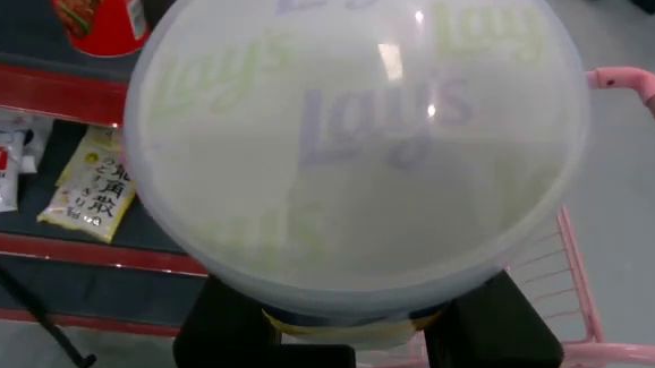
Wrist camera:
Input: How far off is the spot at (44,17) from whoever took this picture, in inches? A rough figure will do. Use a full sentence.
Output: The estimated depth of the spot at (44,17) from the camera is 13 inches.
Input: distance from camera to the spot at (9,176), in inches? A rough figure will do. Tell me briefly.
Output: The camera depth at the spot at (9,176) is 25 inches.
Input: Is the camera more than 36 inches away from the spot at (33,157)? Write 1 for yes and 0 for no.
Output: 0
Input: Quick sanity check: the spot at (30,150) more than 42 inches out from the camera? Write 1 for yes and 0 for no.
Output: 0
